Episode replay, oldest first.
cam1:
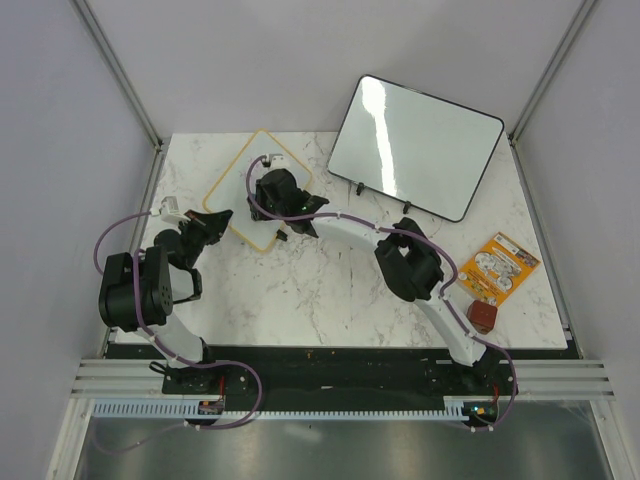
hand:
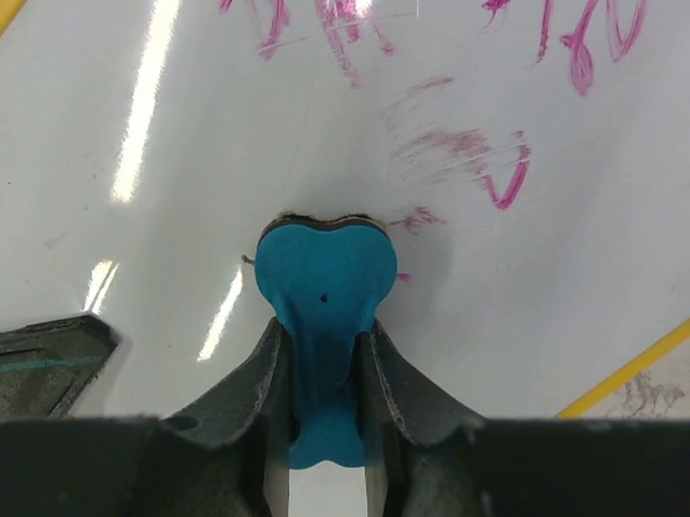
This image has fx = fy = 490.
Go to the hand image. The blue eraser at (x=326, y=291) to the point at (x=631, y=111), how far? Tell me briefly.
Straight line: 93 mm.
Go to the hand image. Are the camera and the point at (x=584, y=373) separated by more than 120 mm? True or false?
True
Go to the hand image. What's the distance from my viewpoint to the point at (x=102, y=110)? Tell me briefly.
About 123 mm from the camera.
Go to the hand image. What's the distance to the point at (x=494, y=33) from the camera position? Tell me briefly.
About 122 mm.
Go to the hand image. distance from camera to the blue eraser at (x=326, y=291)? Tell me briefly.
The blue eraser at (x=326, y=291) sits about 126 mm away.
